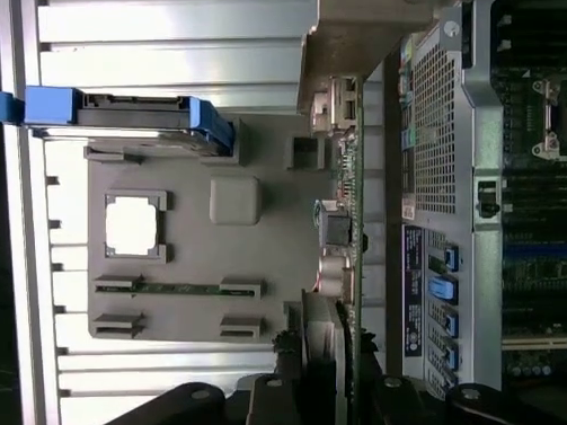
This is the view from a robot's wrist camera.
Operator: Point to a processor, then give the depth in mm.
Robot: 133,224, 391 millimetres
